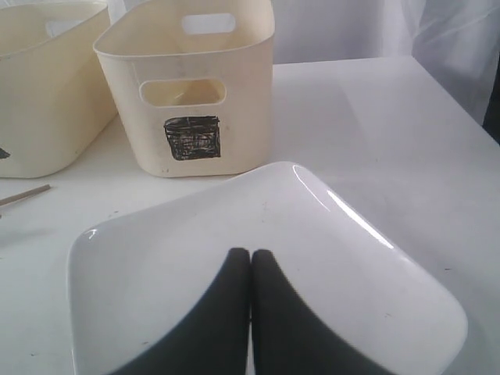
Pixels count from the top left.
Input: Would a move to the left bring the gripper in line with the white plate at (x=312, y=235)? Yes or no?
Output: No.
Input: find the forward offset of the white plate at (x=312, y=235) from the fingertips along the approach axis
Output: 19.9 centimeters.
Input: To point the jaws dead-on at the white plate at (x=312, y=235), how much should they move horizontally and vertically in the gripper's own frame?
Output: Right 6.0 centimeters; down 10.1 centimeters.
